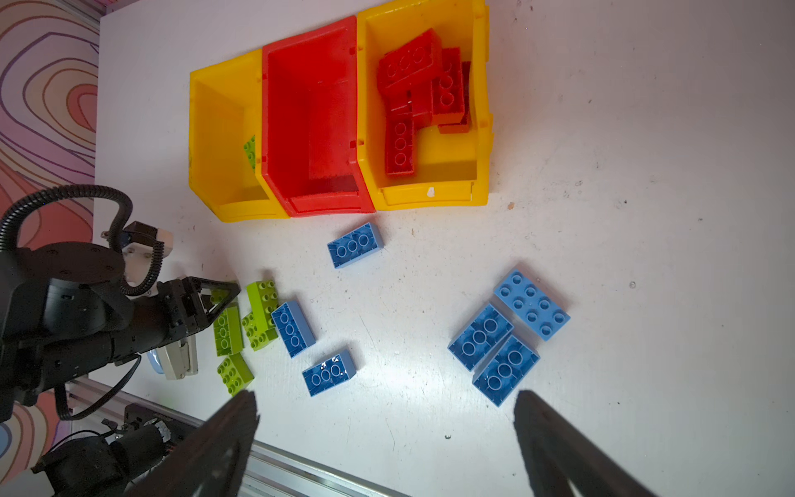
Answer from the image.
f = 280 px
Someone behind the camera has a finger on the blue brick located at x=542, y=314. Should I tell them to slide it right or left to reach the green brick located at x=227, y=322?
Left

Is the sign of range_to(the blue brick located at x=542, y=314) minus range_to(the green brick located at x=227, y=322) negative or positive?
Negative

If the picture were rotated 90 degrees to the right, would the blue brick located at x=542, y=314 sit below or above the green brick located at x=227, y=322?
Below

